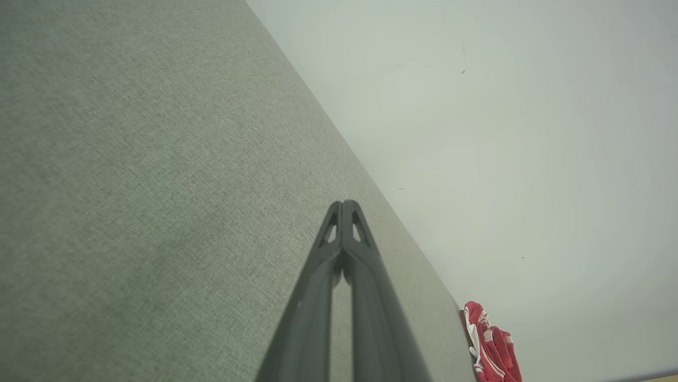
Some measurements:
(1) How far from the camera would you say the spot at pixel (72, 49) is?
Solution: roughly 0.156 meters
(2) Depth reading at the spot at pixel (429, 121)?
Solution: roughly 0.588 meters
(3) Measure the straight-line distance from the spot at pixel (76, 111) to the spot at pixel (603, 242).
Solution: roughly 1.060 meters
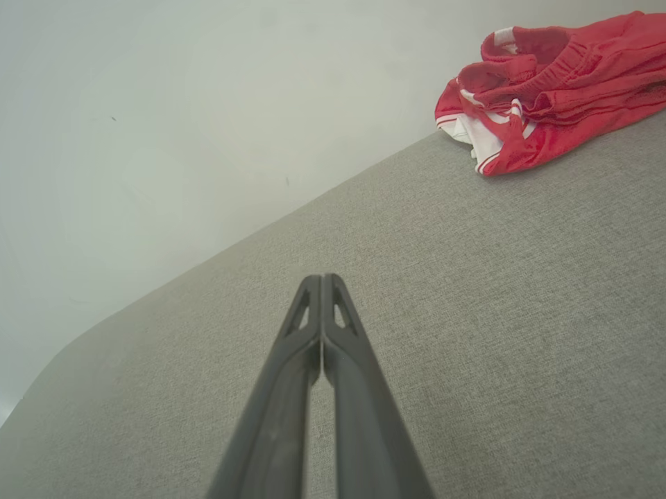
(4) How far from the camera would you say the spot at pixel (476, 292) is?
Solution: roughly 0.209 meters
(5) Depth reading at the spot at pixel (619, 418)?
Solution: roughly 0.130 meters
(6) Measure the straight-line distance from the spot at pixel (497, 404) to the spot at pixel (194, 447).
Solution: roughly 0.203 meters
